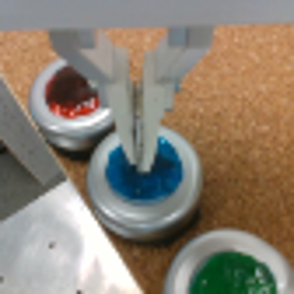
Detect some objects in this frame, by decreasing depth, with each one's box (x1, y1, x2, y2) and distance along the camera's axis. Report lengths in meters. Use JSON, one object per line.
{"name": "silver metal plate", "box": [0, 80, 63, 186], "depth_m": 1.321}
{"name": "silver metal plate", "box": [0, 182, 144, 294], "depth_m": 0.667}

